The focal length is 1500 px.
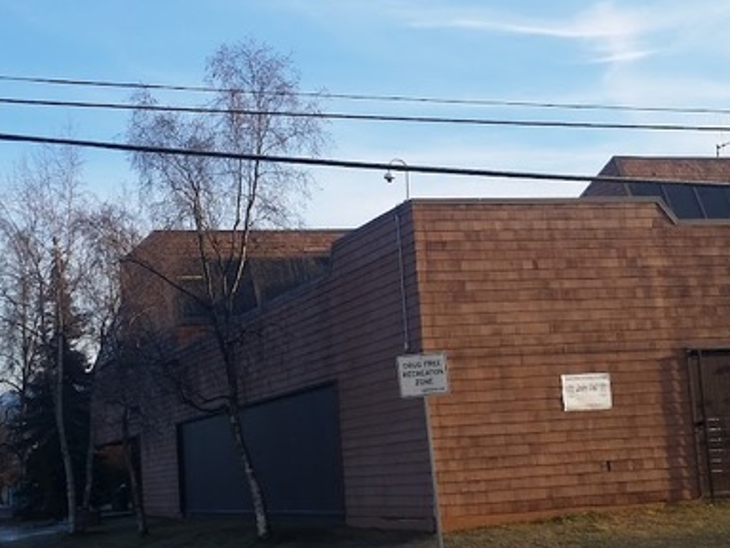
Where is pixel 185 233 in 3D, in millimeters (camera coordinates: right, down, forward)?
(-3649, -831, 30499)

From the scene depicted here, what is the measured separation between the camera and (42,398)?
5731 cm

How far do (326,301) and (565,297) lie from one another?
5599 mm

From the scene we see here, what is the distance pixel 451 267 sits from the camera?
26.1 meters

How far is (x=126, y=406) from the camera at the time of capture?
1538 inches

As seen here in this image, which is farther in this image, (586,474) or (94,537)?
(94,537)

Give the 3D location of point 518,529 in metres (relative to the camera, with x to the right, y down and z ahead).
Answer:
(2.55, 4.26, 24.96)

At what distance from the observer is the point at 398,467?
26.4m

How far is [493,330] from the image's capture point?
2611 centimetres

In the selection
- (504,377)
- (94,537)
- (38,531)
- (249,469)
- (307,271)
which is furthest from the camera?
(38,531)

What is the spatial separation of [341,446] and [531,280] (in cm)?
557

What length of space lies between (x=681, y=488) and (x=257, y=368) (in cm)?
1146

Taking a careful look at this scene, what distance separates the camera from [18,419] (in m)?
61.3

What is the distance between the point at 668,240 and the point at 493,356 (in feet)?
14.0

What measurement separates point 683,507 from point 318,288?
866 centimetres

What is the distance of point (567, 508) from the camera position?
25.9 m

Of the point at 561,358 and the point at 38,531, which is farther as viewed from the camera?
the point at 38,531

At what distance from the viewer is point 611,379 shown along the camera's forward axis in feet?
87.1

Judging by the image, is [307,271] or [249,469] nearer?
[249,469]

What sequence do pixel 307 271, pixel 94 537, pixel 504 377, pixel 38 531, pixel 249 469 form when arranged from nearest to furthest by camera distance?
pixel 504 377 → pixel 249 469 → pixel 307 271 → pixel 94 537 → pixel 38 531

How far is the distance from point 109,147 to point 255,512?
16246 millimetres

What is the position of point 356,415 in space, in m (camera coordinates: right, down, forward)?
(-0.16, 2.70, 28.59)

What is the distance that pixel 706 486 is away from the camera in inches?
1060
